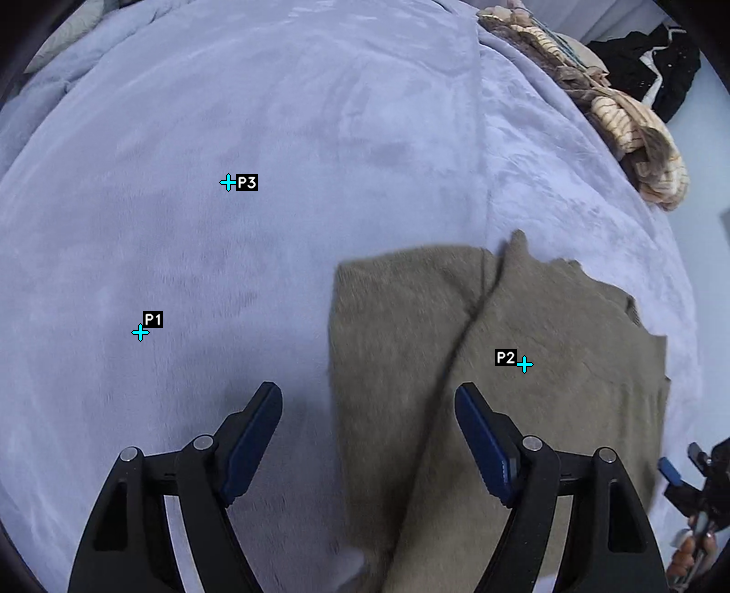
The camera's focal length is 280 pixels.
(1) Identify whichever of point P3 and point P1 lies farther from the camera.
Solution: The farther one is point P3.
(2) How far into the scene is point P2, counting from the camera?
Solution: 164 mm.
